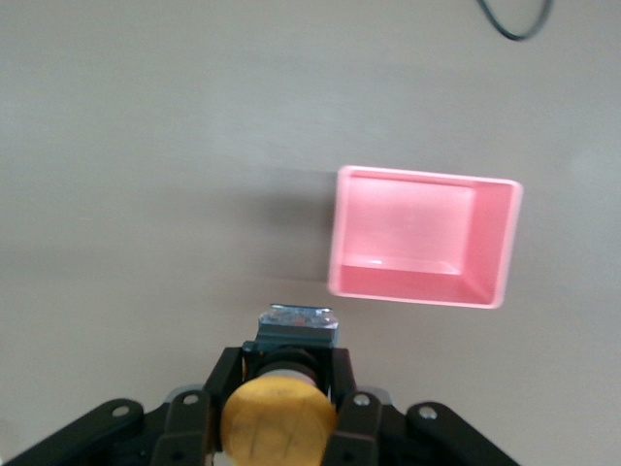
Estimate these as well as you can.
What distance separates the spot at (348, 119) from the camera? 14.3 in
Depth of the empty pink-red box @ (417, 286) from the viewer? 13.7 in
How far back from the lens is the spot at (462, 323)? 15.6 in
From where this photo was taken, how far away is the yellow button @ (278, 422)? 4.5 in
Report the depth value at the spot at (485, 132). 14.3 in
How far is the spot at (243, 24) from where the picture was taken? 13.7 in
